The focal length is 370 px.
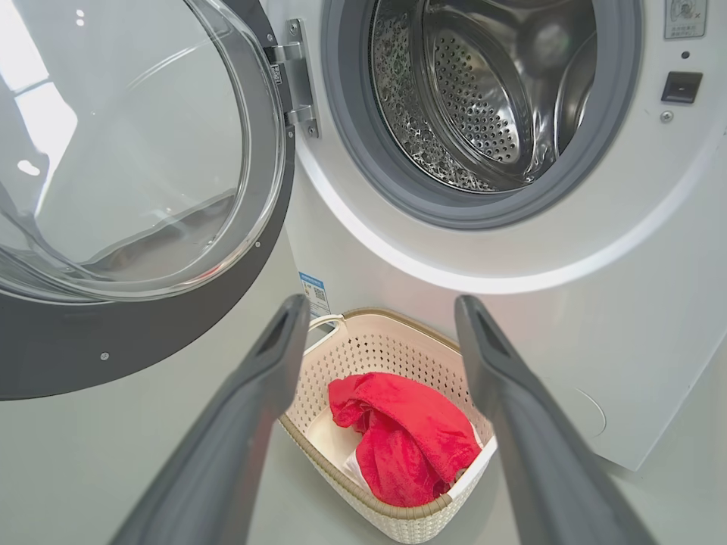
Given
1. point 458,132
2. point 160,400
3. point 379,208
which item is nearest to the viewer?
point 379,208

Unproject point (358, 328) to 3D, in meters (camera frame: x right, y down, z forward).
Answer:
(-0.008, 0.086, 0.568)

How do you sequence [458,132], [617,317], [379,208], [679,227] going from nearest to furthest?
[679,227] → [617,317] → [379,208] → [458,132]

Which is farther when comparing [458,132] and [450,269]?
[458,132]

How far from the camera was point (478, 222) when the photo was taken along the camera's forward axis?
1.330ft

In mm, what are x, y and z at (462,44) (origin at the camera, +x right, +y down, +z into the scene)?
(173, -401, 648)

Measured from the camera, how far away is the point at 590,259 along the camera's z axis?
1.142ft

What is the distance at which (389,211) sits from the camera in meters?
0.486

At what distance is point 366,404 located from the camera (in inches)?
17.00

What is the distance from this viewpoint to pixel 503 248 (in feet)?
1.334

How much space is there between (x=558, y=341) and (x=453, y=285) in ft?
0.424

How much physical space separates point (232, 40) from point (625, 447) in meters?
0.624

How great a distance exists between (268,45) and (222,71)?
0.069 m

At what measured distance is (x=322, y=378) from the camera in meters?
0.545

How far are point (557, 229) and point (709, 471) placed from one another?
1.294 feet

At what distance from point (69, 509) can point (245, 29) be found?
2.117ft

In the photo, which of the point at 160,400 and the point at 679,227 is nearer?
the point at 679,227

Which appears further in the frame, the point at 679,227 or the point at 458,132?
the point at 458,132

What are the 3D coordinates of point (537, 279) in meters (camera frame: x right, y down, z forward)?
(0.182, 0.008, 0.391)

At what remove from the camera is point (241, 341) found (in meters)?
0.719

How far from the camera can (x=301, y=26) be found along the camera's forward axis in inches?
16.30

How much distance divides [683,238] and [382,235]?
32.4 centimetres

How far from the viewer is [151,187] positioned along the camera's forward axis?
1.176 ft
